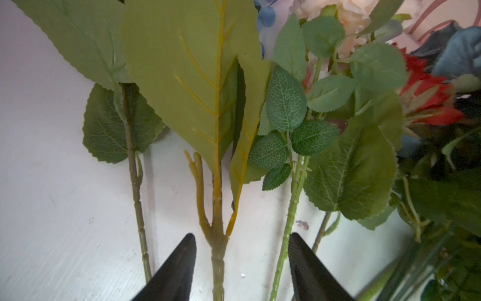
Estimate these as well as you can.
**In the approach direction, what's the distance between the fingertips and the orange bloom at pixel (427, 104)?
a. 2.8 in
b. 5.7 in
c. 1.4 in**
a.

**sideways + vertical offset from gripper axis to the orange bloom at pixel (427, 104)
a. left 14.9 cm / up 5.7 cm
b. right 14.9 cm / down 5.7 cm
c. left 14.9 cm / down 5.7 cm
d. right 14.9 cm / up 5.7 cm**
d.

